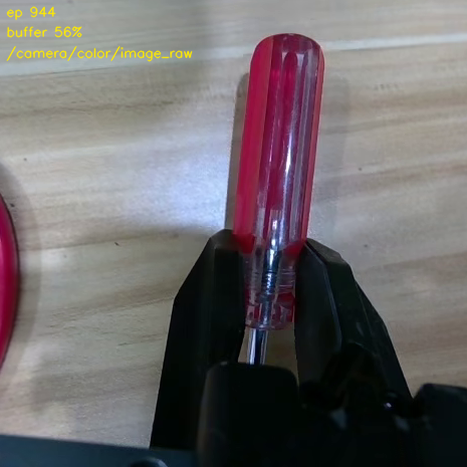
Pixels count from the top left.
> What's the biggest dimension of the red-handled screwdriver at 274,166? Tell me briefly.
Approximately 8.5 cm.
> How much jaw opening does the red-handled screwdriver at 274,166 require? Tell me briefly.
2.0 cm or so.
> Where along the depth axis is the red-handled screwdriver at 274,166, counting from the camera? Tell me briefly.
10.6 cm or so.
